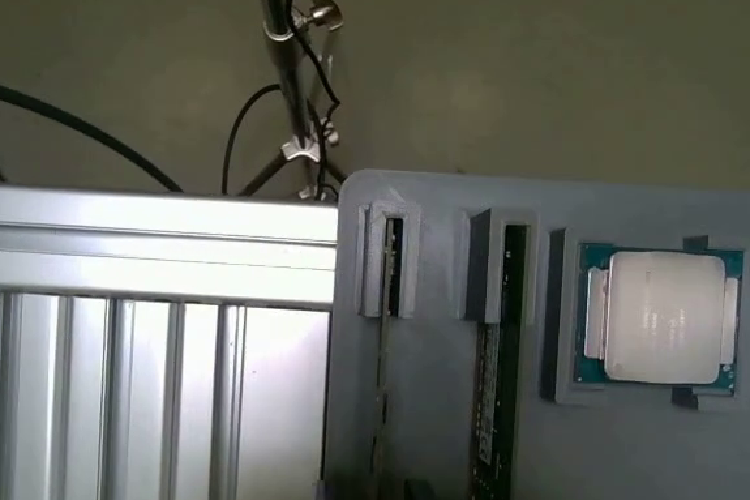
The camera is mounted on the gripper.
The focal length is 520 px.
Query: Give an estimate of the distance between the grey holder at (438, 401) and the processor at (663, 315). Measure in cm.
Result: 7.7 centimeters.
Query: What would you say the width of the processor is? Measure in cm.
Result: 5.2 centimeters.
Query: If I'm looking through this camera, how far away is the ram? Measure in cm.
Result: 17.4 centimeters.
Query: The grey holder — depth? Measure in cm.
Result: 17.7 centimeters.
